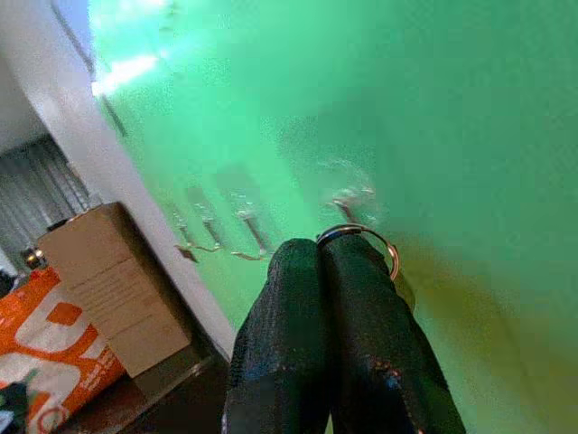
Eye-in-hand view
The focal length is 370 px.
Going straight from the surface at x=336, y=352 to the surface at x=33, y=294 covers 38.5in.
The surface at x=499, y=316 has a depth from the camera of 3.5in.
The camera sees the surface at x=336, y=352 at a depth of 2.5in.
